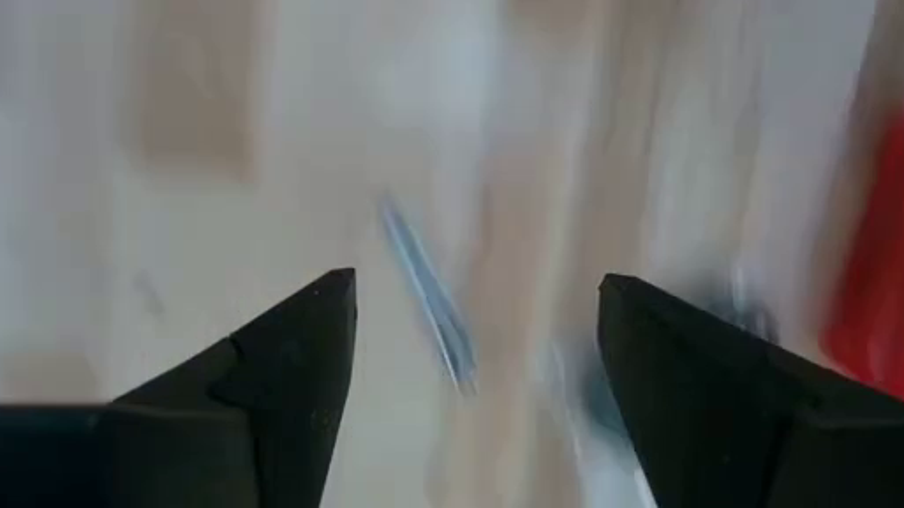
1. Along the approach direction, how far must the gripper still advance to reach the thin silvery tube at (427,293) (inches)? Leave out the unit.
4.8
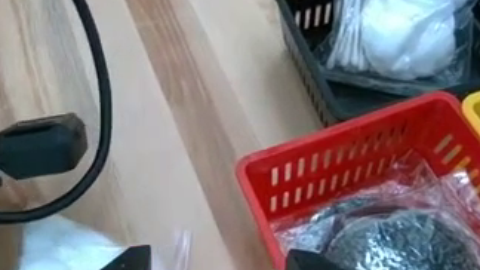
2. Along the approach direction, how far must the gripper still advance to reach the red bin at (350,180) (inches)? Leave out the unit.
5.8
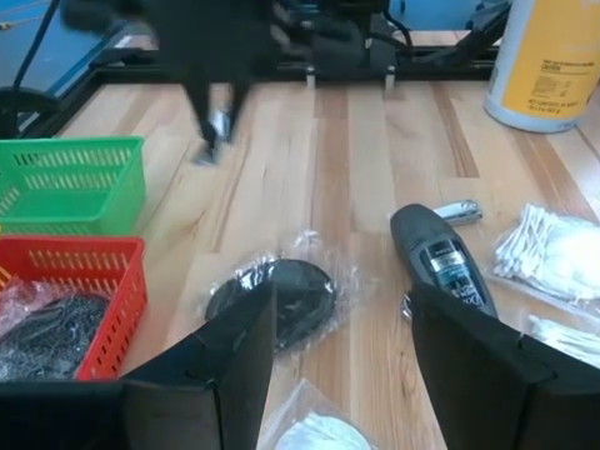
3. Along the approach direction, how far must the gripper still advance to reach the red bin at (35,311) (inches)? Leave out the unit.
5.6
